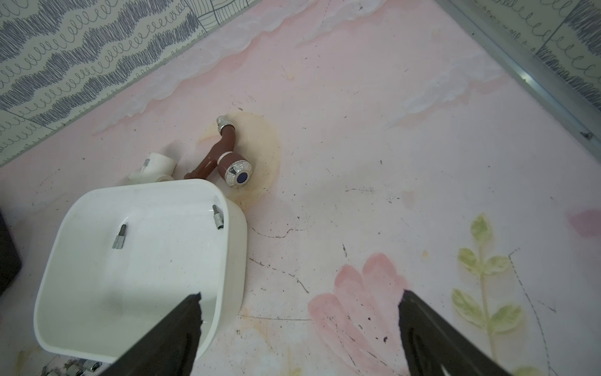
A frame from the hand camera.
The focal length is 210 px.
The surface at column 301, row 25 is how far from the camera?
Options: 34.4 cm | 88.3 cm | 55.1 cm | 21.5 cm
34.4 cm
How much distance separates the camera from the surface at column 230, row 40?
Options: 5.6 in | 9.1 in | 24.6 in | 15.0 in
15.0 in
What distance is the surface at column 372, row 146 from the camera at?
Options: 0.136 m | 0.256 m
0.256 m
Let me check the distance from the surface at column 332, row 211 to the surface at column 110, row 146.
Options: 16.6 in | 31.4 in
16.6 in
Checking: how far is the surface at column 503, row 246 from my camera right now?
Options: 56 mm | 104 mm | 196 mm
196 mm
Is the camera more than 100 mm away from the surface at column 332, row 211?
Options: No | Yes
Yes
